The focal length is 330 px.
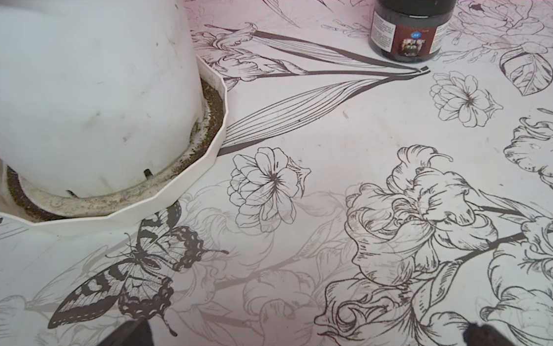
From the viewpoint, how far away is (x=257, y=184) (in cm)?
22.8

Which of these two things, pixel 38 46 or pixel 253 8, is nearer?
pixel 38 46

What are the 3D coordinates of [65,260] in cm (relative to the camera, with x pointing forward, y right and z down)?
(20.7, -12.0, 4.6)

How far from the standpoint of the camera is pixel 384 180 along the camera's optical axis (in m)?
0.220

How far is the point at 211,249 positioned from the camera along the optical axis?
20.3cm

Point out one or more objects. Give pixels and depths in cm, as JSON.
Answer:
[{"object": "white potted plant", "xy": [56, 69], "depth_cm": 15.6}, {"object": "dark jar", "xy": [413, 12], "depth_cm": 25.6}]

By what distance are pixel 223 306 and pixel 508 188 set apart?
0.193m

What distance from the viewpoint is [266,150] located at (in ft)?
0.803

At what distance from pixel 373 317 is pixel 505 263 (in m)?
0.083

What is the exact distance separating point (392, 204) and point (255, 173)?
0.309ft

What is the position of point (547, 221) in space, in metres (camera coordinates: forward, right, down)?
(0.191, 0.169, 0.028)

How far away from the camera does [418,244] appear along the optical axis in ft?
0.629

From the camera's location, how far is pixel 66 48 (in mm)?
151

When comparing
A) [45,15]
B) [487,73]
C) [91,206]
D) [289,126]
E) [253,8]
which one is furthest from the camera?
[253,8]

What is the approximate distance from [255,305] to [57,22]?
151 mm

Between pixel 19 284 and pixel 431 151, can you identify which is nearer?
pixel 19 284

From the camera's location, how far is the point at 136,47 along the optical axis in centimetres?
17.1

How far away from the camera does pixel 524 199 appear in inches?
7.94
